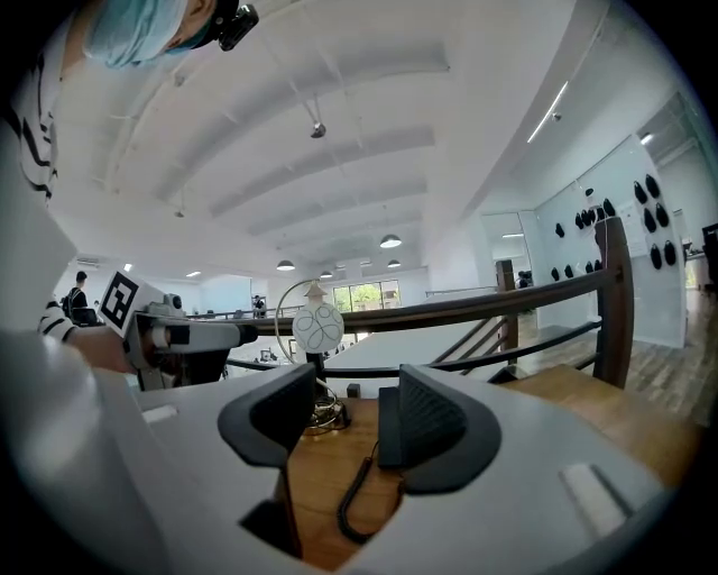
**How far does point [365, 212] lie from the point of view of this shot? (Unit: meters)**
~5.220 meters

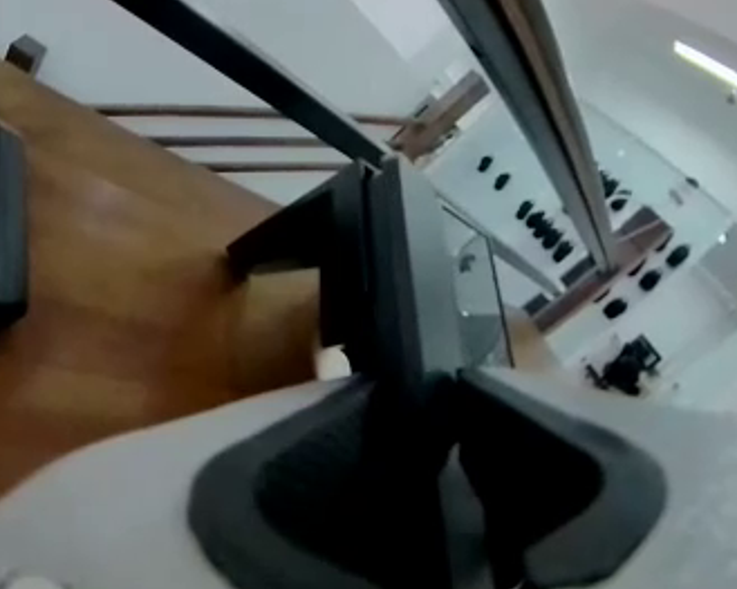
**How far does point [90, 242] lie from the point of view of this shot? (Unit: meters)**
~0.160 meters

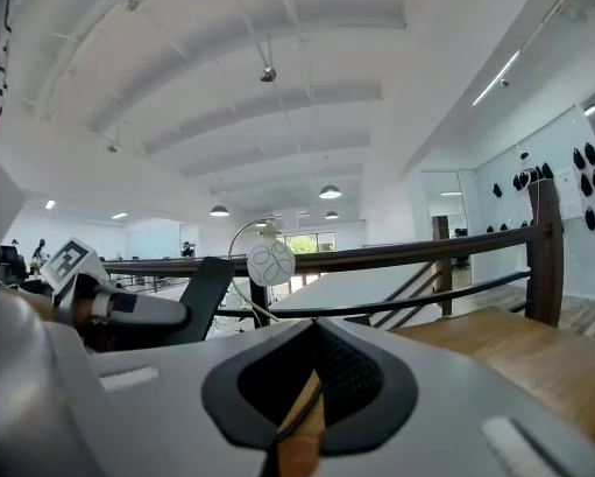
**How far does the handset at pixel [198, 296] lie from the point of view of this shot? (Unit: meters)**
~0.188 meters

